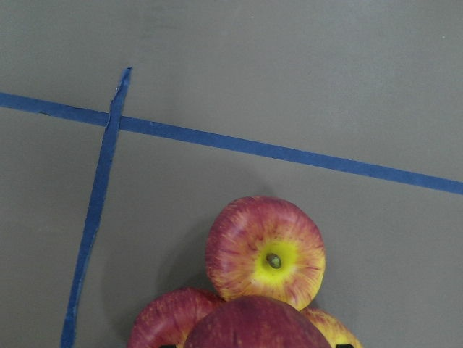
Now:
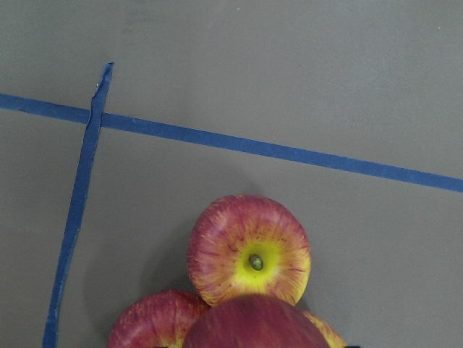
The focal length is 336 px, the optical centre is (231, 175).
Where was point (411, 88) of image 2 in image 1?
[417, 95]
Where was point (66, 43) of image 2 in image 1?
[86, 48]
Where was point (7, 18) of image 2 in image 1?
[29, 23]
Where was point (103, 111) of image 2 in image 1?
[122, 114]
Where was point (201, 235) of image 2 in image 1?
[221, 234]
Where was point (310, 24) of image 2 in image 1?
[321, 32]
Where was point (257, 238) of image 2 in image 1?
[275, 237]
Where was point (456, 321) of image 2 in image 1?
[459, 319]
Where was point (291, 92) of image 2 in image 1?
[302, 97]
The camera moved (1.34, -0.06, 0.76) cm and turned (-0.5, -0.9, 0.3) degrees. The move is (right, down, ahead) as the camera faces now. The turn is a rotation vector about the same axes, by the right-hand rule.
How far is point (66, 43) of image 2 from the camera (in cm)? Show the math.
Same point in image 1: (86, 48)
Lens distortion: small
Without the rotation = (86, 48) rotated by (0.5, 0.9, -0.3) degrees = (91, 46)
Disparity in x = 91 − 66 = 25 px
Pixels from centre = 91 − 231 = -140 px
Depth = (focal length × move right − pixels from centre × move ahead) ÷ disparity = (336 × 1.34 − (-140) × 0.76) ÷ 25 = (450.24 − (-106.4)) ÷ 25 = 556.64 ÷ 25 = 22.3 cm
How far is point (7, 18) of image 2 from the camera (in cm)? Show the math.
Same point in image 1: (29, 23)
Lens distortion: small
Without the rotation = (29, 23) rotated by (0.5, 0.9, -0.3) degrees = (35, 22)
Disparity in x = 35 − 7 = 28 px
Pixels from centre = 35 − 231 = -196 px
Depth = (focal length × move right − pixels from centre × move ahead) ÷ disparity = (336 × 1.34 − (-196) × 0.76) ÷ 28 = (450.24 − (-148.96)) ÷ 28 = 599.2 ÷ 28 = 21.4 cm
